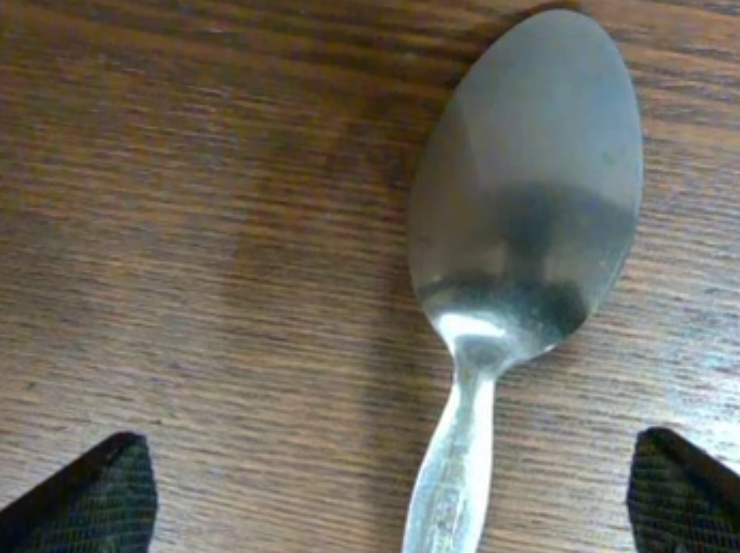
(1) how far sideways is the metal spoon at (526, 200) from the tool tip
Report lengths in mm.
Solution: Right: 18 mm
(2) Which one, up or down in the camera frame, makes the tool point straight at the metal spoon at (526, 200)?
Solution: Up
(3) How much reach is still needed along the approach axis to get level with the metal spoon at (526, 200)? Report lengths in mm.
Solution: Approx. 11 mm
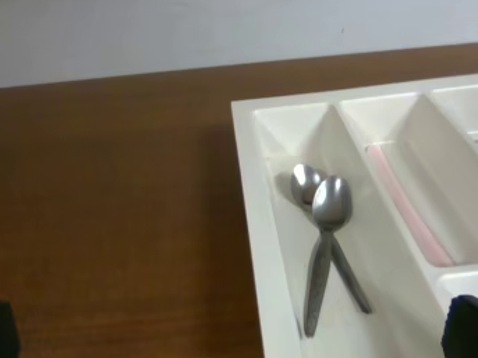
(4) how far sideways is the tray at (448, 194) from the tool tip
Report lengths in mm.
Solution: Right: 169 mm
(5) How much reach is still needed along the approach axis to get level with the tray at (448, 194)? Report lengths in mm.
Solution: Approx. 239 mm
